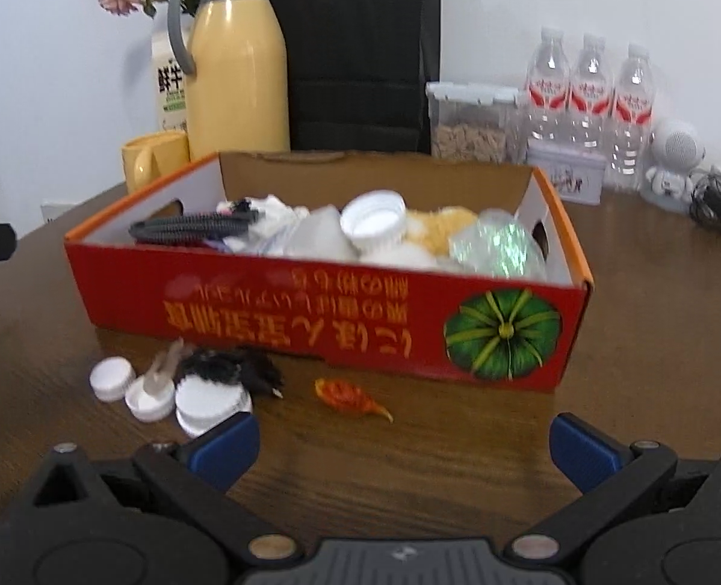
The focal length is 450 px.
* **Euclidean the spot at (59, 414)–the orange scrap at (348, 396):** 18 cm
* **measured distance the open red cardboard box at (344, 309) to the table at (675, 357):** 23 cm
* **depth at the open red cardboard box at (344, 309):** 23 cm
